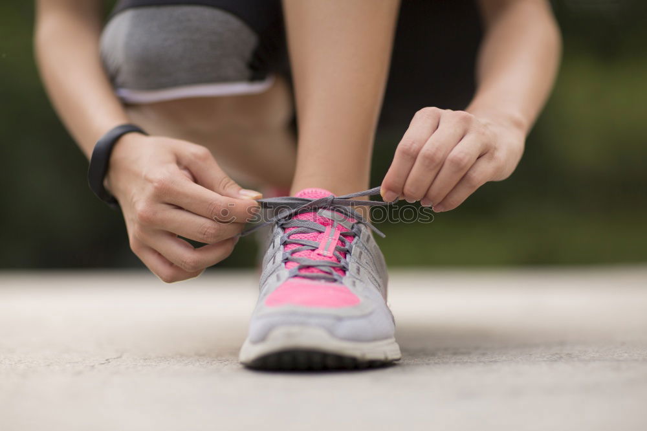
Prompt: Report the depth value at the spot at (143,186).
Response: The range from the camera to the spot at (143,186) is 25.4 inches.

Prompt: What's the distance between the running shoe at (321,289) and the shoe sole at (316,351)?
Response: The estimated distance from the shoe sole at (316,351) to the running shoe at (321,289) is 1.8 inches.

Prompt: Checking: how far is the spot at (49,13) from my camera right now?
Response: The scene depth at the spot at (49,13) is 32.7 inches.

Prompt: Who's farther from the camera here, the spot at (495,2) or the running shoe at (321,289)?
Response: Of the spot at (495,2) and the running shoe at (321,289), the camera is farther from the spot at (495,2).

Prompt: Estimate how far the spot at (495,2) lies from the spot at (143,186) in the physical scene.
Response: The Euclidean distance from the spot at (143,186) to the spot at (495,2) measures 14.1 inches.

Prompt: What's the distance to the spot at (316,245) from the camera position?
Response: Seen from the camera, the spot at (316,245) lies at a depth of 24.4 inches.

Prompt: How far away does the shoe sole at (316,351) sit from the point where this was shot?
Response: In camera coordinates, the shoe sole at (316,351) has a depth of 21.5 inches.

